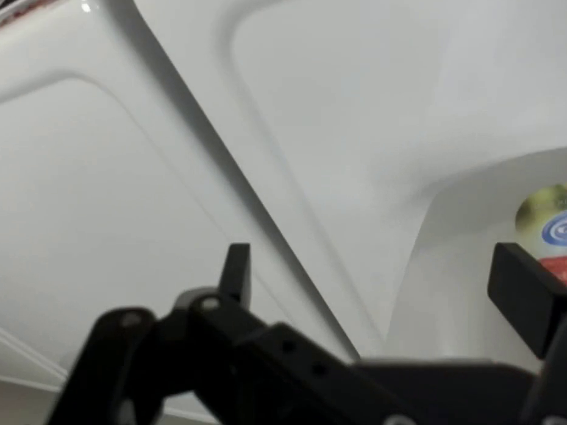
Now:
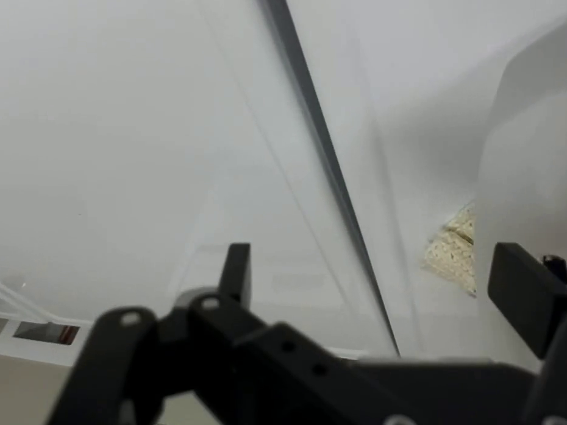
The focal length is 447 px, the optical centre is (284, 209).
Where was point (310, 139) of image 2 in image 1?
[290, 271]
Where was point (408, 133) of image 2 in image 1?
[373, 271]
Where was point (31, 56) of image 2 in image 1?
[63, 206]
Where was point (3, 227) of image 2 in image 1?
[53, 321]
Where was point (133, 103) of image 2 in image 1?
[143, 239]
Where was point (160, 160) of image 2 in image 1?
[171, 280]
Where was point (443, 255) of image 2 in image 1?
hidden
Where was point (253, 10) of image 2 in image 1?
[222, 183]
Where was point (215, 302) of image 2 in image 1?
on the gripper
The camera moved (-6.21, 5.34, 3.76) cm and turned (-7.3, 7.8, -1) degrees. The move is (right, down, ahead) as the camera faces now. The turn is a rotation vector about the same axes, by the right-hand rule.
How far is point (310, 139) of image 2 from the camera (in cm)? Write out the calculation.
Same point in image 1: (290, 271)
Lens distortion: small
Corrected for the turn = (290, 271) rotated by (7.3, -7.8, 1) degrees = (228, 213)
Disparity in x = 228 − 310 = -82 px
Pixels from centre = 228 − 284 = -56 px
Depth = (focal length × move right − pixels from centre × move ahead) / disparity = (447 × (-6.21) − (-56) × 3.76) / (-82) = (-2775.87 − (-210.56)) / (-82) = -2565.31 / (-82) = 31.3 cm
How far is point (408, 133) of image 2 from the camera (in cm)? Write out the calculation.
Same point in image 1: (373, 271)
Lens distortion: small
Corrected for the turn = (373, 271) rotated by (7.3, -7.8, 1) degrees = (310, 214)
Disparity in x = 310 − 408 = -98 px
Pixels from centre = 310 − 284 = 26 px
Depth = (focal length × move right − pixels from centre × move ahead) / disparity = (447 × (-6.21) − 26 × 3.76) / (-98) = (-2775.87 − 97.76) / (-98) = -2873.63 / (-98) = 29.3 cm
